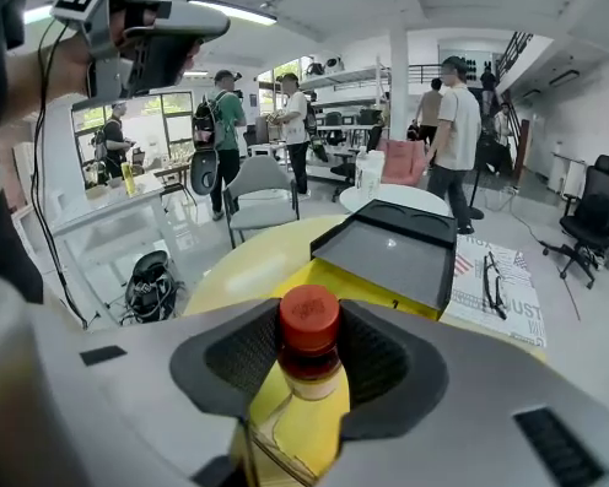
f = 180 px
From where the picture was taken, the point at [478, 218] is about 1.81 m away.
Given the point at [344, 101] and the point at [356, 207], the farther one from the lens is the point at [344, 101].
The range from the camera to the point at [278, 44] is 2.41 m.
